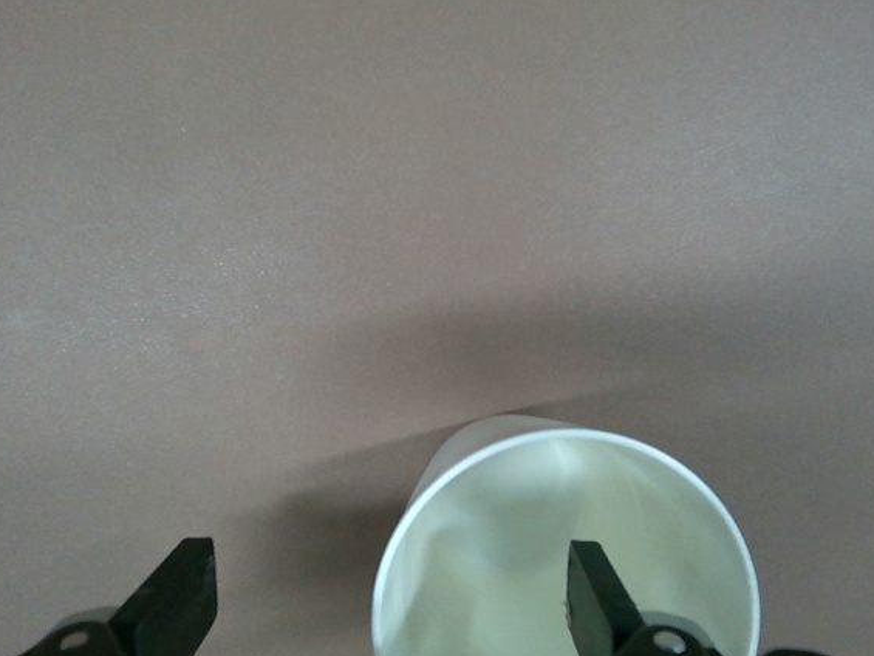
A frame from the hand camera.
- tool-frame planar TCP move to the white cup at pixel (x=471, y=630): 1 in right / 1 in down
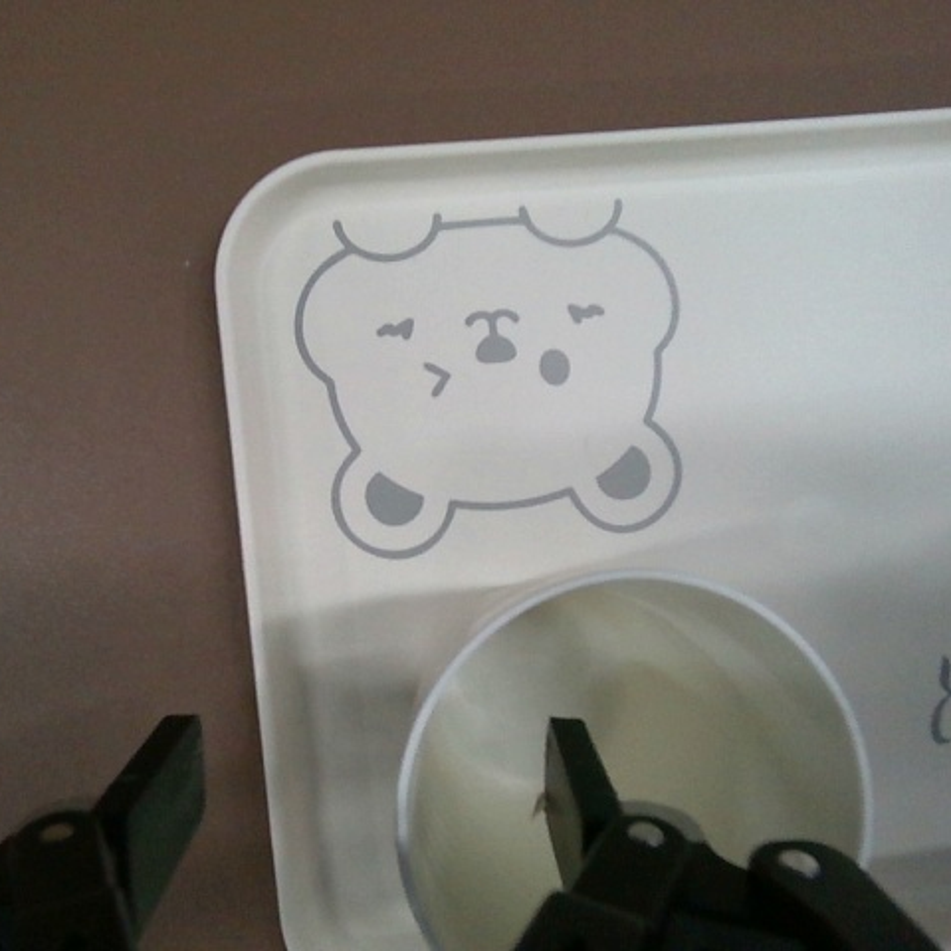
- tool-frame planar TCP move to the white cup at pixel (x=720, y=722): 3 in right / 0 in up
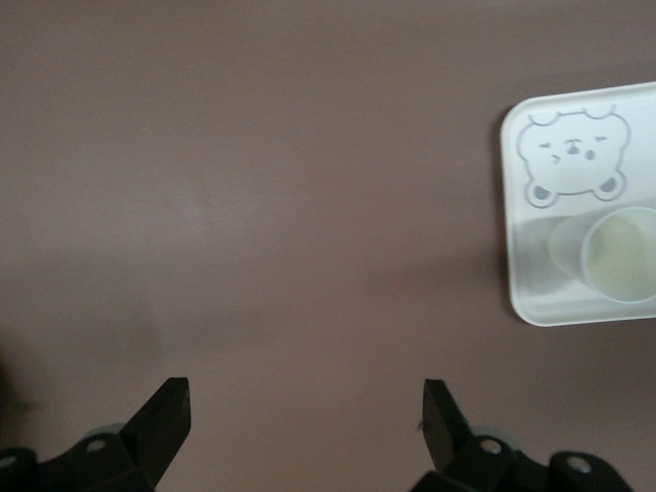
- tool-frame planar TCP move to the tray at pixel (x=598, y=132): 10 in right / 6 in up
